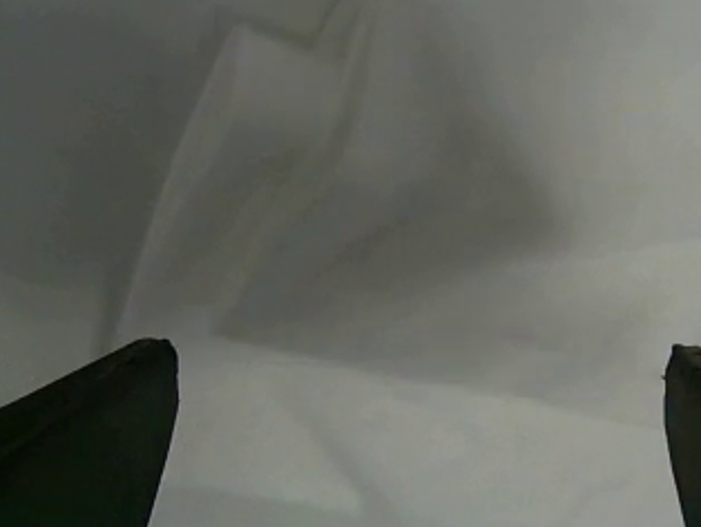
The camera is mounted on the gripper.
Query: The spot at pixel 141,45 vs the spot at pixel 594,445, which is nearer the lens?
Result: the spot at pixel 141,45
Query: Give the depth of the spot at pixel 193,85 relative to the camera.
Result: 172 millimeters
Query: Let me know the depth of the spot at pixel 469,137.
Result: 180 millimeters
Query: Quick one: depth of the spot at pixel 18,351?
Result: 217 millimeters
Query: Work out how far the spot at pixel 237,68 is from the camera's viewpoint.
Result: 170 millimeters
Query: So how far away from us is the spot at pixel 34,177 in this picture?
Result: 185 millimeters
